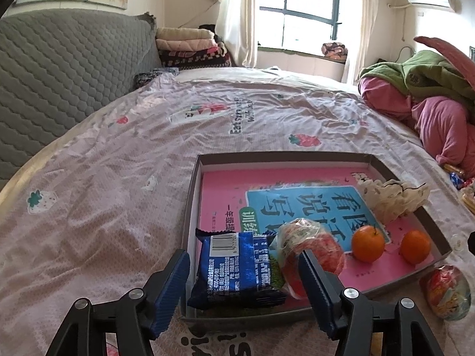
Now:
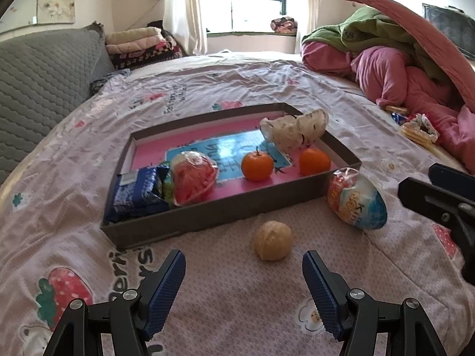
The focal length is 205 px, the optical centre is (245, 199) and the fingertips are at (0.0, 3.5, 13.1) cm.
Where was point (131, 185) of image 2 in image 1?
[231, 262]
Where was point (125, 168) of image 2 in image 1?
[194, 207]
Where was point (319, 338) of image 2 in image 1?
out of view
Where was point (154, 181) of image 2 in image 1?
[269, 264]
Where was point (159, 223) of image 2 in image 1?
[267, 320]
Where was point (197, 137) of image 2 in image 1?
[281, 178]
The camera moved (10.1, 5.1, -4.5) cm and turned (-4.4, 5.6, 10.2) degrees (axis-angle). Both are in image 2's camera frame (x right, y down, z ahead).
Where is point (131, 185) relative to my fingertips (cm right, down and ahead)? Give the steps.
In image 1: (231, 262)
Lens distortion: too large to triangulate
Estimated depth: about 18.6 cm
Right of the camera: about -11.8 cm
Down from the camera: about -1.4 cm
From the fingertips = (right, down, depth) - fingertips = (-11.8, -1.4, 18.6) - (0.0, 3.5, 13.1) = (-11.8, -4.9, 5.5) cm
If I closed now, would that point be between the fingertips? no
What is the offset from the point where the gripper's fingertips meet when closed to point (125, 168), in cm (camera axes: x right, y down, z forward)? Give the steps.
In image 1: (194, 207)
Lens distortion: too large to triangulate
Estimated depth: about 26.5 cm
Right of the camera: about -18.0 cm
Down from the camera: about -4.6 cm
From the fingertips = (right, down, depth) - fingertips = (-18.0, -4.6, 26.5) - (0.0, 3.5, 13.1) = (-18.0, -8.1, 13.4) cm
If I closed now, would that point be between the fingertips? no
